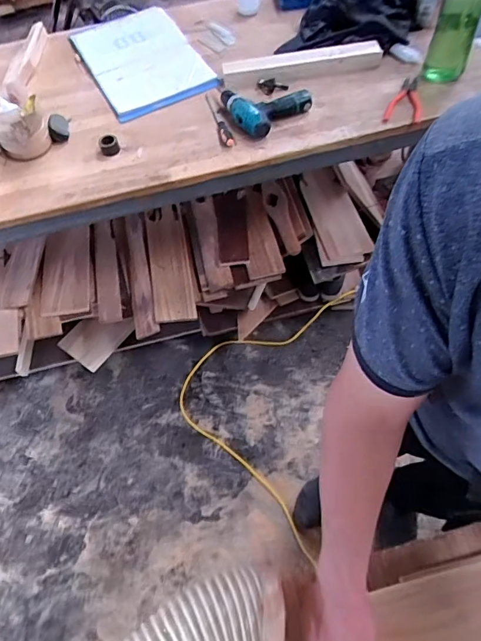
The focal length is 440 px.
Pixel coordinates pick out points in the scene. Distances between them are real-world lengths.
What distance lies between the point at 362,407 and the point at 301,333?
1.22 metres

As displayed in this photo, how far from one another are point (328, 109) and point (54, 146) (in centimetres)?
70.3

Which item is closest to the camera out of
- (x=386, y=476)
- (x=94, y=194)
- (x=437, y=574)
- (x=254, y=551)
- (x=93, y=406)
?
(x=386, y=476)

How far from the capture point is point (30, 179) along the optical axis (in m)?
1.05

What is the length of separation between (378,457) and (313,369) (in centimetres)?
113.4

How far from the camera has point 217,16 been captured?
1.36 meters

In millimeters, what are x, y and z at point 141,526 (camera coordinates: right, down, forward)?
(-310, 644, 1370)

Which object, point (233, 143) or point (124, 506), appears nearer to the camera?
point (233, 143)

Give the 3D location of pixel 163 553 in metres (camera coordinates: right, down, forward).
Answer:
(-0.235, 0.706, 1.327)

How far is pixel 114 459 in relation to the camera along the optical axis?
4.859ft

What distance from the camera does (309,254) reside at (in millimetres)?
1311

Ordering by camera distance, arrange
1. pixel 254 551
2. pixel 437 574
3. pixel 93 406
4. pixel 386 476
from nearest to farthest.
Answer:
pixel 386 476 < pixel 437 574 < pixel 254 551 < pixel 93 406

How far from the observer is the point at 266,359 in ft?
5.33

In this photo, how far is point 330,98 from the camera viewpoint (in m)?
1.15

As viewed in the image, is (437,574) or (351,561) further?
(437,574)

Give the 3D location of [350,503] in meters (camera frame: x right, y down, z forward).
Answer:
(0.120, 0.200, 0.477)

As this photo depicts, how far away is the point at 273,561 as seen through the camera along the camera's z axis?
1287mm

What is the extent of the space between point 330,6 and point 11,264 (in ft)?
4.19

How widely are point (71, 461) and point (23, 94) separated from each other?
110.5cm

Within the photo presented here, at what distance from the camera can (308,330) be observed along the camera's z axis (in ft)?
5.43

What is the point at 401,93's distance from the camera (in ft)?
3.79

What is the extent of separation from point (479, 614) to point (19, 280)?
134.9 cm
